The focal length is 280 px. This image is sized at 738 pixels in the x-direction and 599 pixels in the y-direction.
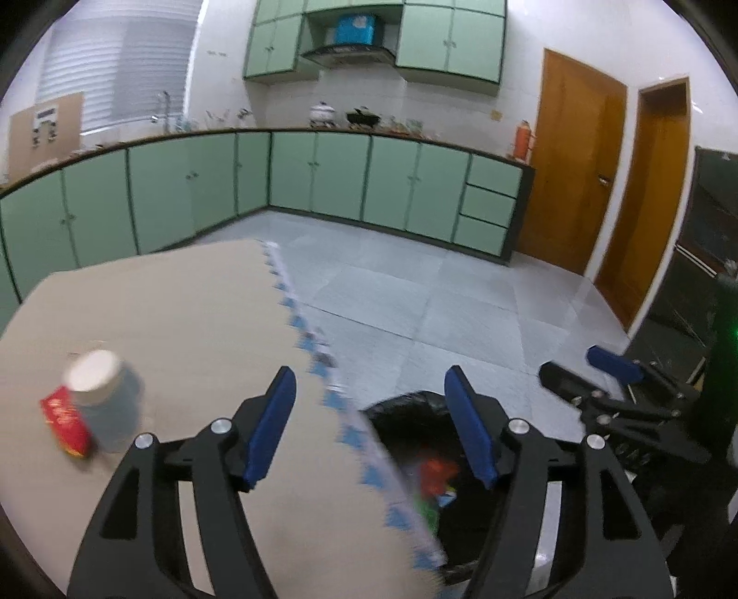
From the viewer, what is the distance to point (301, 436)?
17.9 centimetres

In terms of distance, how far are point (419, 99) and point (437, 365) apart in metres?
2.247

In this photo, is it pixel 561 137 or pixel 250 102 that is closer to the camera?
pixel 561 137

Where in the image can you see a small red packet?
(65,422)

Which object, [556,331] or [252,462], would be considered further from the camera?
[556,331]

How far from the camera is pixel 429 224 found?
201.8 cm

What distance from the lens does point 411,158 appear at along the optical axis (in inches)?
71.66

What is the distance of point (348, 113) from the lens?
1.936m

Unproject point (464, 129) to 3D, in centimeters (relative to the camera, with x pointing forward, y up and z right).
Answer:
(201.1, 148.7, 80.0)

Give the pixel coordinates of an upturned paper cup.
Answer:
[106,401]

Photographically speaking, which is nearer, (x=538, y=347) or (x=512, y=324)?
(x=538, y=347)

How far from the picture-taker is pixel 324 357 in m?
0.249

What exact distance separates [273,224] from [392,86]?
1634 mm

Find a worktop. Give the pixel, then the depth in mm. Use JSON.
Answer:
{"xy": [175, 323], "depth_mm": 255}

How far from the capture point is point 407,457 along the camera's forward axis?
20.21 inches

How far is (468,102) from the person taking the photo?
6.144ft

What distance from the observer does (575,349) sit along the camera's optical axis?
1164 mm

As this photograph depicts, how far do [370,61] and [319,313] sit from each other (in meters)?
2.233

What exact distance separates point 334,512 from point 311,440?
2.19 inches

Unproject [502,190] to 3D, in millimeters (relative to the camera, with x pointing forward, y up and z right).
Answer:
(1702, 780, 909)
